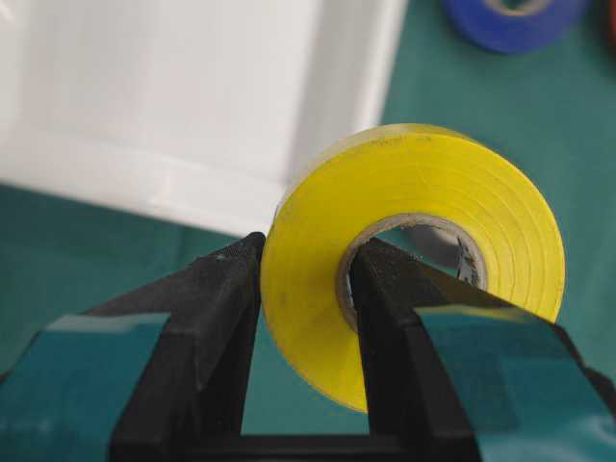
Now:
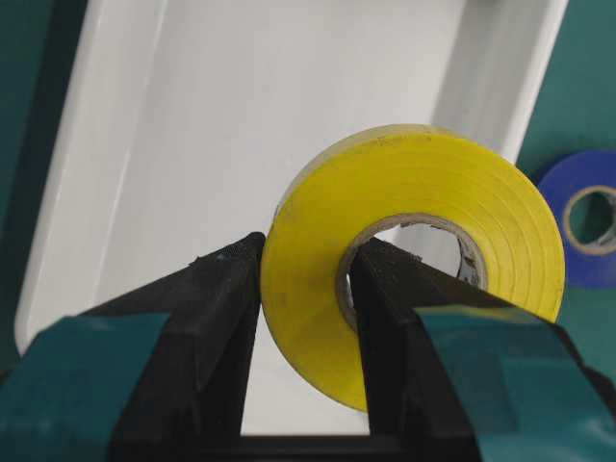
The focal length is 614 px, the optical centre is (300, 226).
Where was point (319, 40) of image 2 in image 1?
out of view
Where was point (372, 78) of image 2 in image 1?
out of view
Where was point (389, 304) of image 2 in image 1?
on the gripper
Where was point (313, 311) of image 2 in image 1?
moved
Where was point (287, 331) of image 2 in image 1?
moved
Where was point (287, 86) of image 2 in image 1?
out of view
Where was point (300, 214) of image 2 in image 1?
moved
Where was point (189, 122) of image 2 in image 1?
out of view
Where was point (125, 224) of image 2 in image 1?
[40, 13]
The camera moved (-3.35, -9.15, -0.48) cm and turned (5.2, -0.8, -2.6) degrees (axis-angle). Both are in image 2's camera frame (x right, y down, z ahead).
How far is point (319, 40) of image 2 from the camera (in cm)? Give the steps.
Match in image 1: out of view, so can't triangulate
Estimated depth ≈ 33.7 cm
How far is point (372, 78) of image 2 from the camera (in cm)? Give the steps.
Match in image 1: out of view, so can't triangulate
Estimated depth ≈ 33.9 cm
